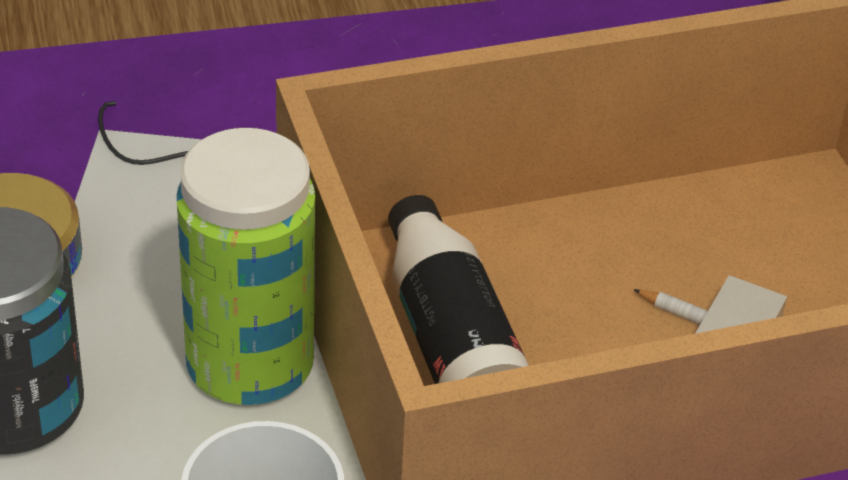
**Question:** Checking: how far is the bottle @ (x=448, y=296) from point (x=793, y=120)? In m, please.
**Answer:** about 0.289m

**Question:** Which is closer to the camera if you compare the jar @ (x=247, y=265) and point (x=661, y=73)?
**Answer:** the jar @ (x=247, y=265)

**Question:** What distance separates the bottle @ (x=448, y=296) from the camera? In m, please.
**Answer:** about 1.113m

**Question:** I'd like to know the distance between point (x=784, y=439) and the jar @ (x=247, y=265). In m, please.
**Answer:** about 0.299m

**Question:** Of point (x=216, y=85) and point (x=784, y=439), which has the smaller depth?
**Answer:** point (x=784, y=439)

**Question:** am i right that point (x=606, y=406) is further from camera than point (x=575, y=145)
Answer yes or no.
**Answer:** no

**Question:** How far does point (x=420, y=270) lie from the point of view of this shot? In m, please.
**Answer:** about 1.133m

